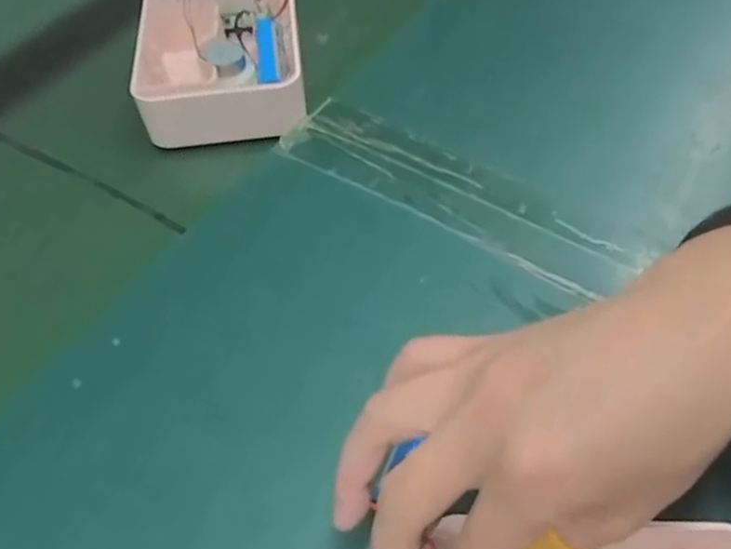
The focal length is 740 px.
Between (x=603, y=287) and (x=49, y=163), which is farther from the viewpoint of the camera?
(x=49, y=163)

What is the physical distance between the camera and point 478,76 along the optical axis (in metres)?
0.488

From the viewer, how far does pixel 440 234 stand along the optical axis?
40.8cm

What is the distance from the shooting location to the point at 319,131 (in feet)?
1.503

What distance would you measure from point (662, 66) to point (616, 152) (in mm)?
93

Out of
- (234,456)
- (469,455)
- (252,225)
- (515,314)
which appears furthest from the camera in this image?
(252,225)

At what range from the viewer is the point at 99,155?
472 millimetres

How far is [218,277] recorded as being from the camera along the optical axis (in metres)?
0.401

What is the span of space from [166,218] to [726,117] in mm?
350

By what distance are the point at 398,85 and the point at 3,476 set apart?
312 mm

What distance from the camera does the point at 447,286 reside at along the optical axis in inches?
15.42

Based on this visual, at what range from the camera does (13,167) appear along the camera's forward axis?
1.581ft

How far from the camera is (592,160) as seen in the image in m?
0.426

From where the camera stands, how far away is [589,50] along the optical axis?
1.628 feet

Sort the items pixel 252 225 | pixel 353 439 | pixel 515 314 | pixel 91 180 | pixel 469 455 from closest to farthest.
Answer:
pixel 469 455 → pixel 353 439 → pixel 515 314 → pixel 252 225 → pixel 91 180

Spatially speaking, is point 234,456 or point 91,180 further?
point 91,180

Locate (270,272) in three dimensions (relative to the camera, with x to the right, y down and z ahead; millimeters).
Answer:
(-49, -2, 400)

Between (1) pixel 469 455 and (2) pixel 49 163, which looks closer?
(1) pixel 469 455

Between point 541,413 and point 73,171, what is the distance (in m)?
0.349

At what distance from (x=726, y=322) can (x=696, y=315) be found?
0.41 inches

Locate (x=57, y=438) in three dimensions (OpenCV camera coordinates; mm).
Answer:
(-133, 71, 352)

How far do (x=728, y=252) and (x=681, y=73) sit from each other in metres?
0.254

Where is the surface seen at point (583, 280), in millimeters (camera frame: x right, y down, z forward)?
(116, 3, 387)
